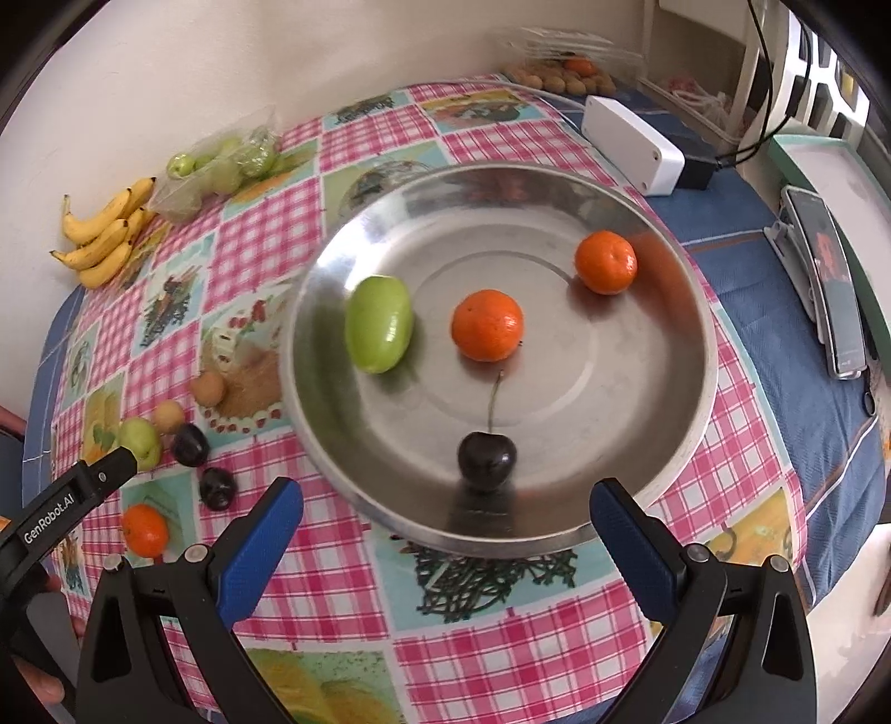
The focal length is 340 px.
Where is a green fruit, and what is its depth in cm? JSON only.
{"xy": [379, 324], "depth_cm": 16.6}
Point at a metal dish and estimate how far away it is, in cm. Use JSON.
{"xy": [641, 390], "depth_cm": 16.2}
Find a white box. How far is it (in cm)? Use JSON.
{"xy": [635, 143], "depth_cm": 19.4}
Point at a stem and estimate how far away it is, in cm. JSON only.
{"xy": [491, 404], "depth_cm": 17.5}
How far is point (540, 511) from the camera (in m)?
0.142
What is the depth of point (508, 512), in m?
0.145
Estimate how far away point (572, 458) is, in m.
0.158
